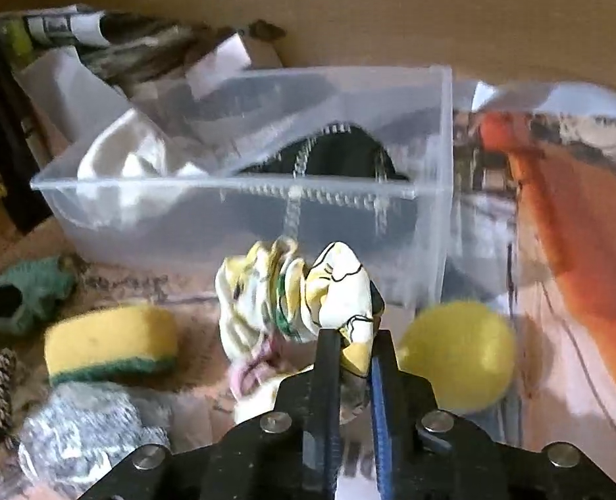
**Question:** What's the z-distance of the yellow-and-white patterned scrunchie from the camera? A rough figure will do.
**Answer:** 14 cm

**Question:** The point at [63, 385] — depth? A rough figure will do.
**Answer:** 15 cm

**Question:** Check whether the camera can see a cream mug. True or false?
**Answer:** false

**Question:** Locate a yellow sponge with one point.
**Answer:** [110, 342]

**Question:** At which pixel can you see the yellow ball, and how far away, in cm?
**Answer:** [459, 355], 14 cm

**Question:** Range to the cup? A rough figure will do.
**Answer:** no cup in view

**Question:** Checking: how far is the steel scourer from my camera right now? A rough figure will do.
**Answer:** 13 cm

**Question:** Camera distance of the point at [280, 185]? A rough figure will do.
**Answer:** 17 cm

